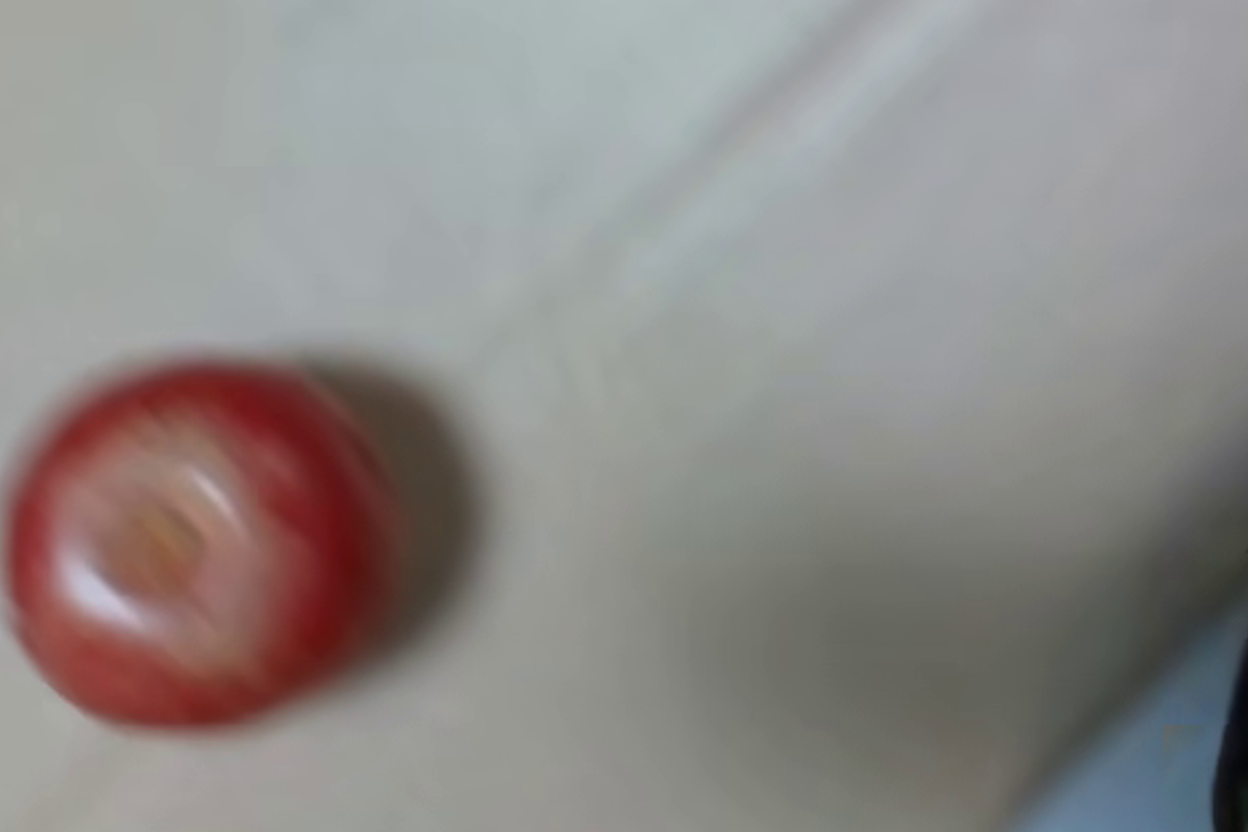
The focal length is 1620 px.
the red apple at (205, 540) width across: 2.8 inches.
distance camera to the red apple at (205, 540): 11.2 inches.
